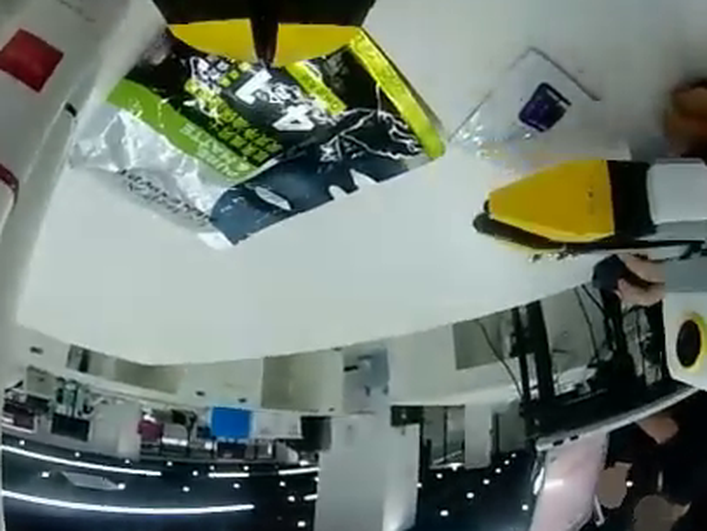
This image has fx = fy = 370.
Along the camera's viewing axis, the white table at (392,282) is 32.7 cm out.
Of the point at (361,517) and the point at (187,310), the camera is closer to the point at (187,310).
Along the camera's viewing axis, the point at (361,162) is 17.1 cm out.
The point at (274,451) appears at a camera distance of 537.1 cm.
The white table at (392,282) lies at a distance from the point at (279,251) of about 11.2 cm.
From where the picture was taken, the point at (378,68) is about 12.4 cm away.
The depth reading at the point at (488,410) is 496.3 cm.
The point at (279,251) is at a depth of 26.3 cm.
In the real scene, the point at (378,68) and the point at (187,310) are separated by 35.6 cm, point to point.
